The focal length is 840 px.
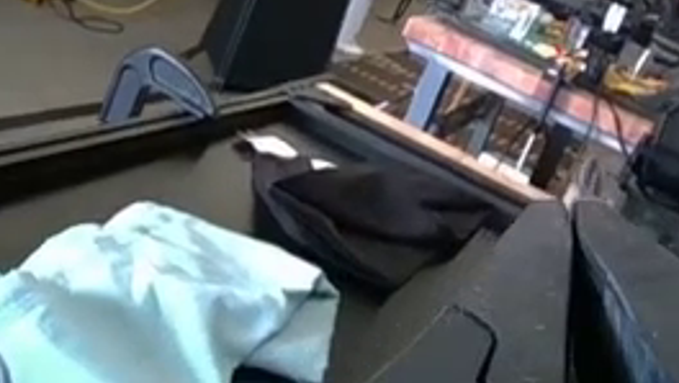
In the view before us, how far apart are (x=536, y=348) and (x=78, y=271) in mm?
406

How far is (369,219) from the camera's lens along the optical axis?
64.0 cm

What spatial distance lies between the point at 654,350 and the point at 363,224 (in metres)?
0.565

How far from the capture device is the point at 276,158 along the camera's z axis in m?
0.737

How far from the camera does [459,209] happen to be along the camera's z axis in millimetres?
740

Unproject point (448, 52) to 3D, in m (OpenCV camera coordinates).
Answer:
(0.279, -0.353, 2.091)

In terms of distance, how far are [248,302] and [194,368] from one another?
0.051 metres

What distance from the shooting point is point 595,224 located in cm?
9.4

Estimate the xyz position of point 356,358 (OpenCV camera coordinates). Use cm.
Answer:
(1.2, 9.5, 50.0)

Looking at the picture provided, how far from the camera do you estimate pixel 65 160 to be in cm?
58.1

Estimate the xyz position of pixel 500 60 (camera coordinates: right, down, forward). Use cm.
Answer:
(40.1, -32.6, 203.3)

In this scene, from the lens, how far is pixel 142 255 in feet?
1.543

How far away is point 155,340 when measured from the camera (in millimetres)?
426

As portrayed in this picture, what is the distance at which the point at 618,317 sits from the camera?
0.076 meters

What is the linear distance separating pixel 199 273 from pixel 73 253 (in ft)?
0.203

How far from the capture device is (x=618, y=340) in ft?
0.253
